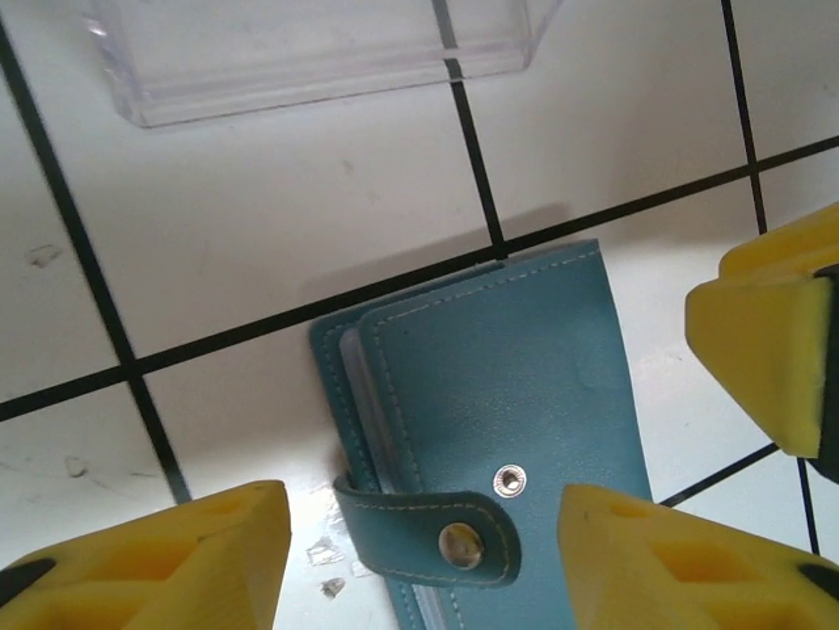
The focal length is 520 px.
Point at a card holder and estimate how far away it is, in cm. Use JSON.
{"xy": [479, 390], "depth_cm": 12.8}
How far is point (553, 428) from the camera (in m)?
0.136
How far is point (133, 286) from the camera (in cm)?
12.0
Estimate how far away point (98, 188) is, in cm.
11.6
